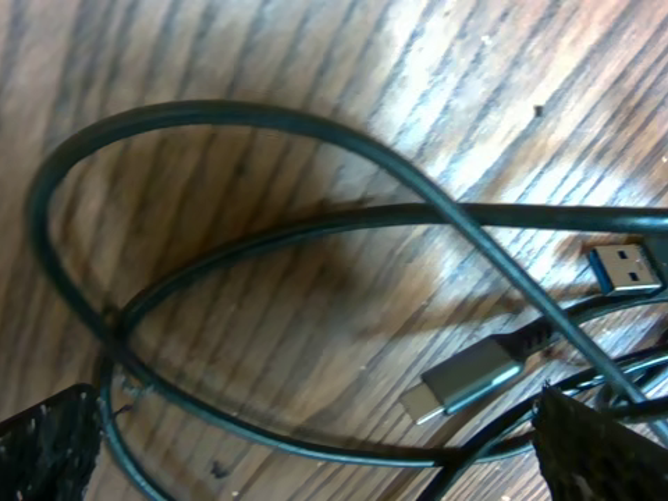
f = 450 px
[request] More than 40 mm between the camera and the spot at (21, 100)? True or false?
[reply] True
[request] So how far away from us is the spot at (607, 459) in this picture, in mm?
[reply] Around 73 mm
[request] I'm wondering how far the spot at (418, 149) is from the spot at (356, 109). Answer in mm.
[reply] Around 17 mm
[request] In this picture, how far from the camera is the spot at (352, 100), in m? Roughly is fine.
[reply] Around 0.10 m
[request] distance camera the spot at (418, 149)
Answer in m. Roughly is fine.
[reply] Around 0.10 m
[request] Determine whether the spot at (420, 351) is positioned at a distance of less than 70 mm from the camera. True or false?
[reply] False
